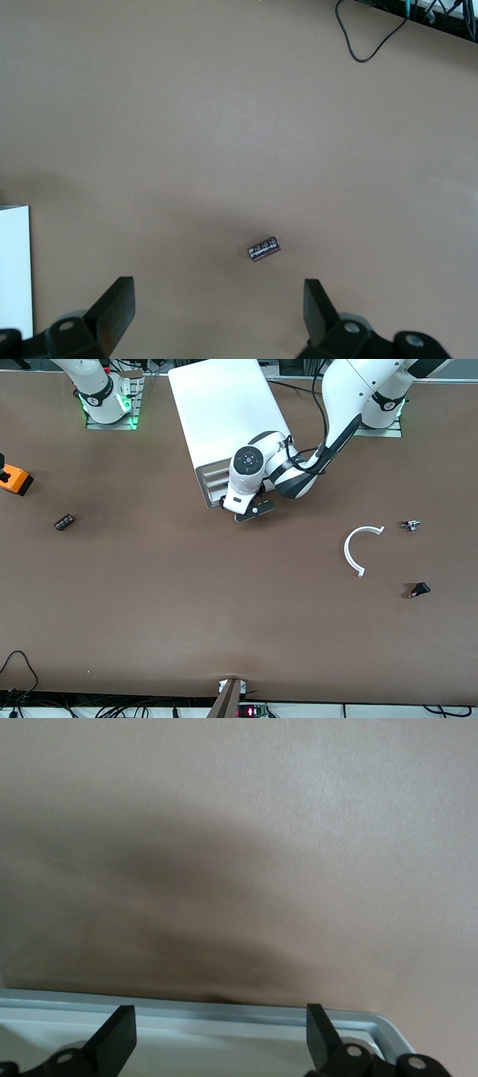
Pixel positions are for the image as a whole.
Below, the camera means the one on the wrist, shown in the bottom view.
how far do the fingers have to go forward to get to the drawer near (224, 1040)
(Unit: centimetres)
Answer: 1.1 cm
